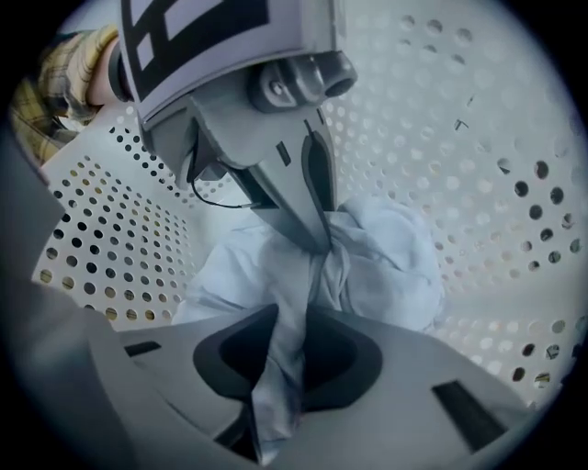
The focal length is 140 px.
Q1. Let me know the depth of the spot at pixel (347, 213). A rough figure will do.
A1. About 0.12 m.

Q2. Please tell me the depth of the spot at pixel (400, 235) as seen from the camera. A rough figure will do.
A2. About 0.10 m.

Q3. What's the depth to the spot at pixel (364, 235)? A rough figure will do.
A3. About 0.11 m.

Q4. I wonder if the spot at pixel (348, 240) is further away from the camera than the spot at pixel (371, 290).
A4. Yes.

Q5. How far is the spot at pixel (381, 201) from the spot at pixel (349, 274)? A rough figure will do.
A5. About 0.08 m.

